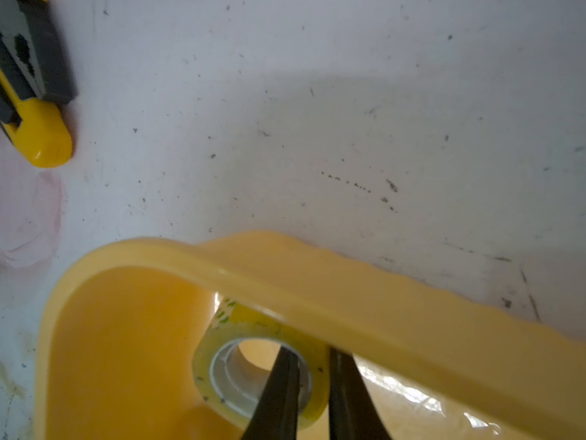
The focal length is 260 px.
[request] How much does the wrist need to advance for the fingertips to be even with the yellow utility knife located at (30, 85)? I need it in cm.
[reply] 9.1 centimeters.
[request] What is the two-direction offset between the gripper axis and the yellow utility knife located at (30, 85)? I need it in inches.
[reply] Left by 6.2 inches, up by 3.2 inches.
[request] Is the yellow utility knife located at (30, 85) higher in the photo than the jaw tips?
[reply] Yes.
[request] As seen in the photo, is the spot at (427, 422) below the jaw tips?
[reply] Yes.
